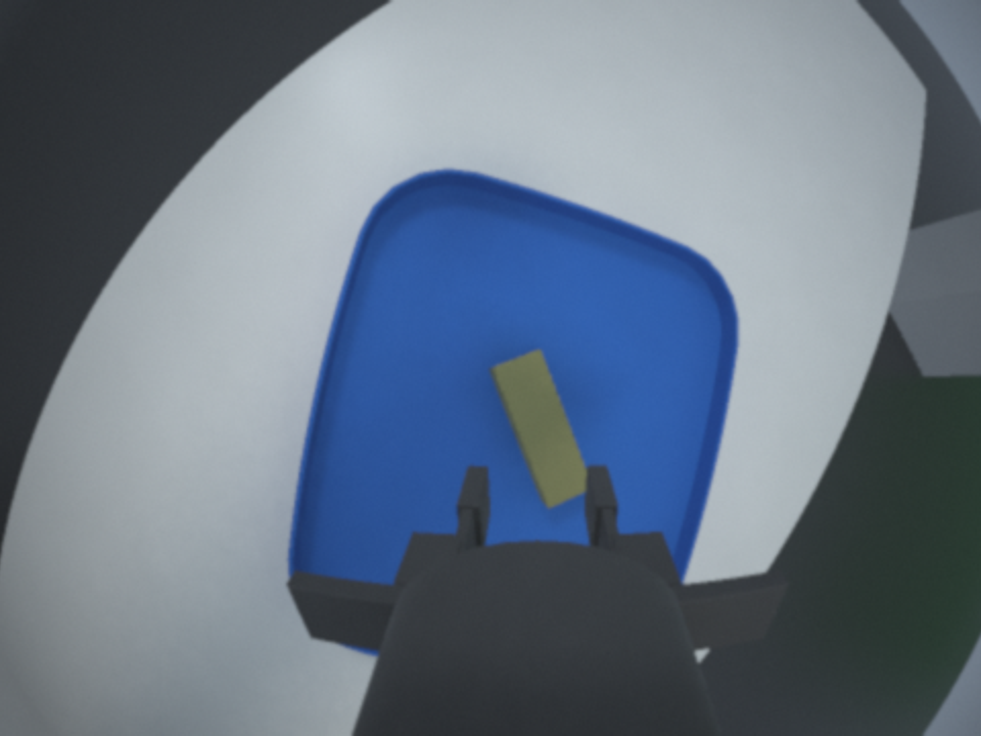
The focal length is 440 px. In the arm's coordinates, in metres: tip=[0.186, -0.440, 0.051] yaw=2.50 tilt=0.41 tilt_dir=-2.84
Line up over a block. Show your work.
Block: pixel (540, 428)
Spot straight below the gripper: (492, 447)
Error right in the picture ≈ 0.022 m
Error up in the picture ≈ 0.012 m
Picture right, in the arm's axes = (cos(yaw), sin(yaw)) = (cos(2.50), sin(2.50)) = (-0.801, 0.598)
Picture up, in the arm's axes = (-sin(yaw), cos(yaw)) = (-0.598, -0.801)
Move = error right × picture right + error up × picture up = 0.022 × (-0.801, 0.598) + 0.012 × (-0.598, -0.801) = (-0.025, 0.004) m
New position = tip + move = (0.186, -0.440) + (-0.025, 0.004) = (0.161, -0.436) m
Distance to move = √((-0.025)² + 0.004²) = 0.025 m
Lined up before moving (within 0.02 m)? 0.025 ≥ 0.02, so no
